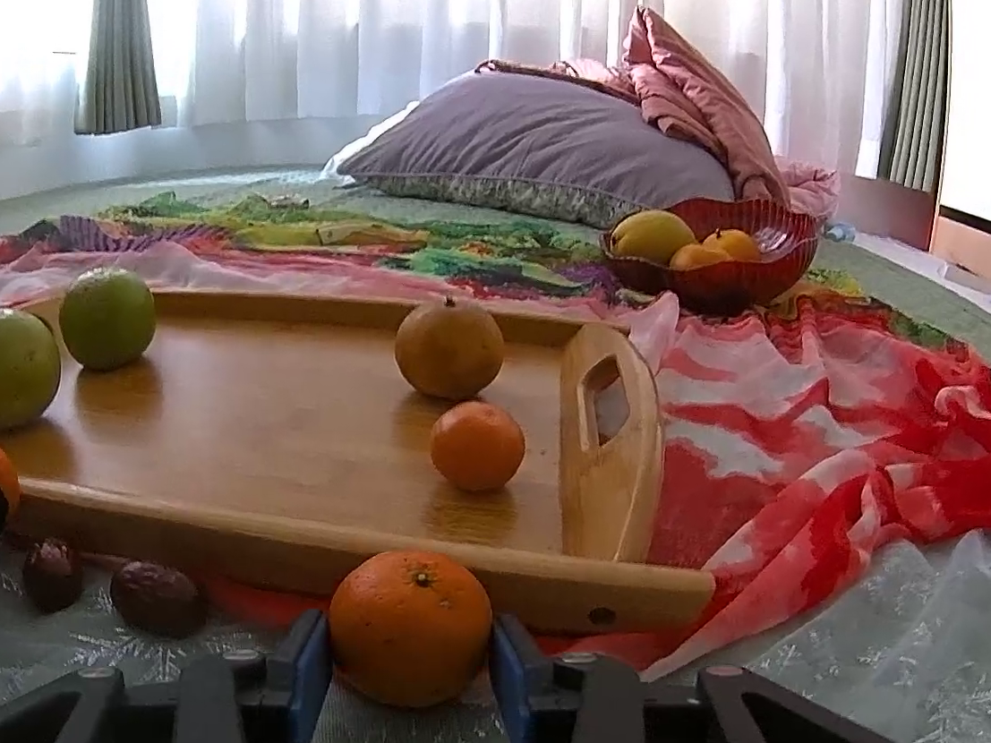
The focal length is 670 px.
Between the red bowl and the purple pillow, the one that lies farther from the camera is the purple pillow.
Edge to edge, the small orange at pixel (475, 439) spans 1.4 in.
